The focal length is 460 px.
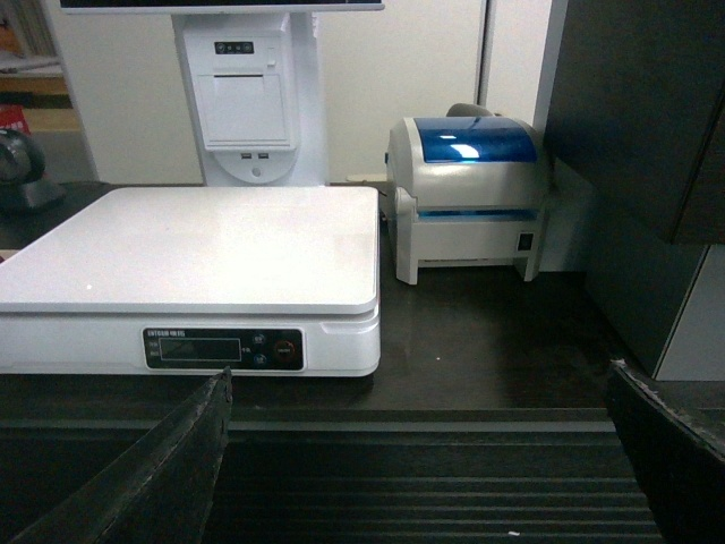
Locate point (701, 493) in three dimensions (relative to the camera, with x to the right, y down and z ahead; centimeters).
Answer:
(5.2, 3.3, 7.1)

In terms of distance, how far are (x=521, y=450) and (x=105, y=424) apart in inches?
14.35

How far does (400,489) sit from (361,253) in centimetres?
22.5

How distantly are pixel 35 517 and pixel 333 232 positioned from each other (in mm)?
395

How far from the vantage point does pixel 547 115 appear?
51.4cm

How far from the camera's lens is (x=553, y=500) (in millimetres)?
435

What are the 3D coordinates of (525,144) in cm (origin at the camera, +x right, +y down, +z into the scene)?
(16.8, -15.0, 49.9)

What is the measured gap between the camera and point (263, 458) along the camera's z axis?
40.9 cm

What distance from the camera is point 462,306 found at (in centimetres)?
52.1

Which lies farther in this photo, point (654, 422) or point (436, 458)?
point (436, 458)

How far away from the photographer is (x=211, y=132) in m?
0.607

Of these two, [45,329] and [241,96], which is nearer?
[45,329]

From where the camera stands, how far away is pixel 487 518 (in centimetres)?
44.6

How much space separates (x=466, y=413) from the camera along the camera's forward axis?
38.6 cm

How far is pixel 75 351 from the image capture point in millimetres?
381

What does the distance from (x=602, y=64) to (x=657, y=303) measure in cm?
20.9

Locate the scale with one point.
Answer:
[205,266]
